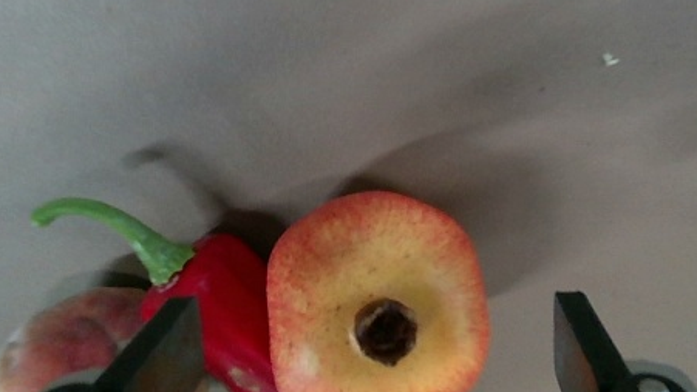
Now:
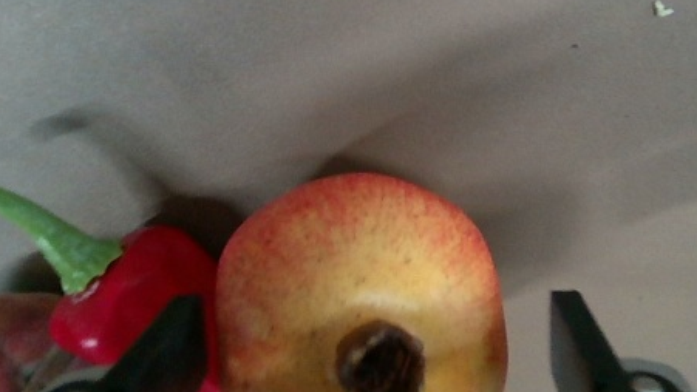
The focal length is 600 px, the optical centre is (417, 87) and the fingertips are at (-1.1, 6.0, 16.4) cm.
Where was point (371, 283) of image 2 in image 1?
[380, 271]
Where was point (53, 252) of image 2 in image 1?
[144, 253]
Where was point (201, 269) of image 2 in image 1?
[253, 265]
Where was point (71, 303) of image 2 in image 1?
[157, 292]
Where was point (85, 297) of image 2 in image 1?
[168, 287]
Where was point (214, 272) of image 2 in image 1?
[264, 266]
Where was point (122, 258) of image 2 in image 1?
[195, 258]
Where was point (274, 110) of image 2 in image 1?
[308, 142]
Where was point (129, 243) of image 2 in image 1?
[198, 247]
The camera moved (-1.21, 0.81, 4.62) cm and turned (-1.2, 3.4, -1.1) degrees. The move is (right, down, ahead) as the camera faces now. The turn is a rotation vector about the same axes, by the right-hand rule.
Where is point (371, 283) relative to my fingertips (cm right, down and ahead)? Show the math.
In image 1: (380, 271)
Lens distortion: small
Without the rotation = (380, 271) rotated by (1.2, -3.4, 1.1) degrees = (341, 257)
Shift in x = 341 - 371 = -30 px
Pixels from centre = 341 - 417 = -76 px
Depth = (focal length × move right - pixels from centre × move ahead) / shift = (600 × (-1.21) - (-76) × 4.62) / (-30) = (-726 - (-351.12)) / (-30) = -374.88 / (-30) = 12.5 cm
Right of the camera = (x - centre x) × depth / focal length = (371 - 417) × 12.5 / 600 = -1.0 cm
Down from the camera = (y - centre y) × depth / focal length = (283 - 87) × 12.5 / 600 = 4.1 cm
From the fingertips = (right, down, depth) - fingertips = (-1.0, 4.1, 12.5) - (-1.1, 6.0, 16.4) = (0.1, -1.9, -3.9) cm
Between the fingers? no
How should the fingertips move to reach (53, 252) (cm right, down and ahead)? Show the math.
In image 1: (144, 253)
Lens distortion: small
Without the rotation = (144, 253) rotated by (1.2, -3.4, 1.1) degrees = (98, 239)
Shift in x = 98 - 53 = 45 px
Pixels from centre = 98 - 417 = -319 px
Depth = (focal length × move right - pixels from centre × move ahead) / shift = (600 × (-1.21) - (-319) × 4.62) / 45 = (-726 - (-1473.78)) / 45 = 747.78 / 45 = 16.6 cm
Right of the camera = (x - centre x) × depth / focal length = (53 - 417) × 16.6 / 600 = -10.1 cm
Down from the camera = (y - centre y) × depth / focal length = (252 - 87) × 16.6 / 600 = 4.6 cm
From the fingertips = (right, down, depth) - fingertips = (-10.1, 4.6, 16.6) - (-1.1, 6.0, 16.4) = (-9.0, -1.4, 0.2) cm
Between the fingers? no
